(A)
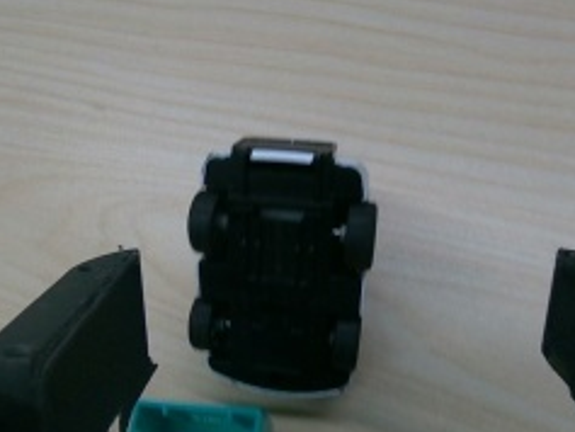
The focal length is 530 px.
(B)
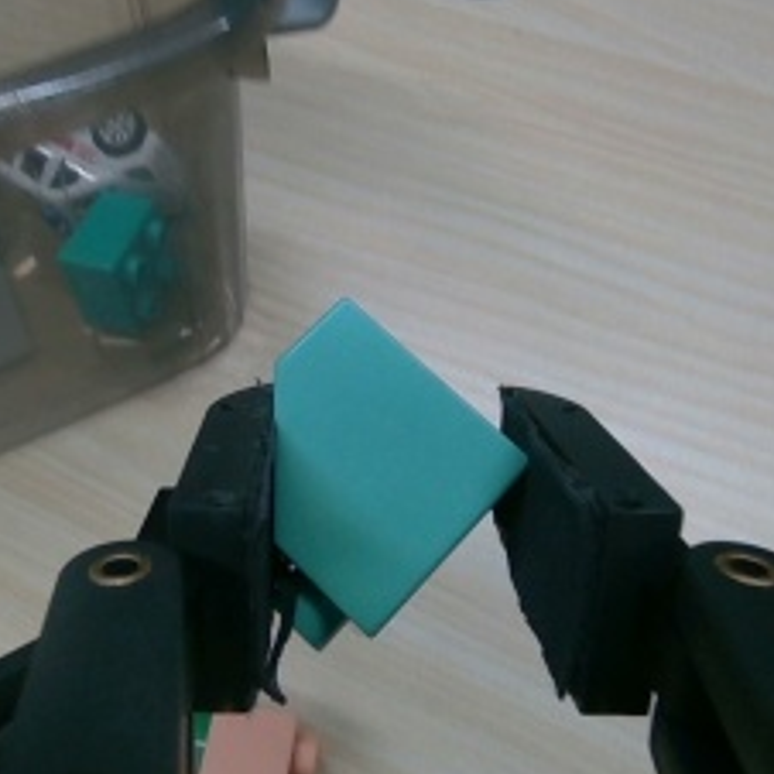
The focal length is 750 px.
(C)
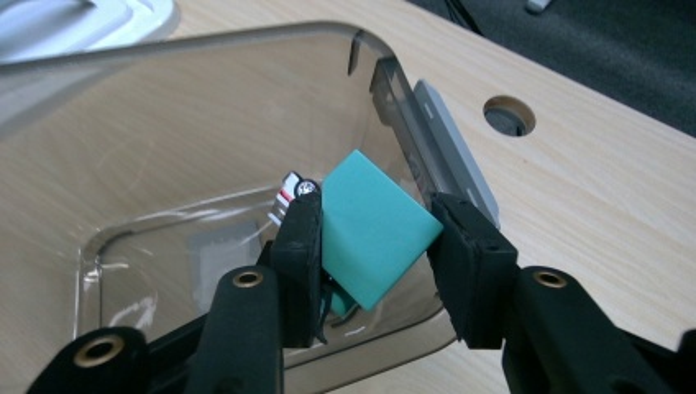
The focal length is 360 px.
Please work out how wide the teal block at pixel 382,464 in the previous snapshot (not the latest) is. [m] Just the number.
0.029
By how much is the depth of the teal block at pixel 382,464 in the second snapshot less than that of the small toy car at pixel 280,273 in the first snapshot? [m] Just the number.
0.037
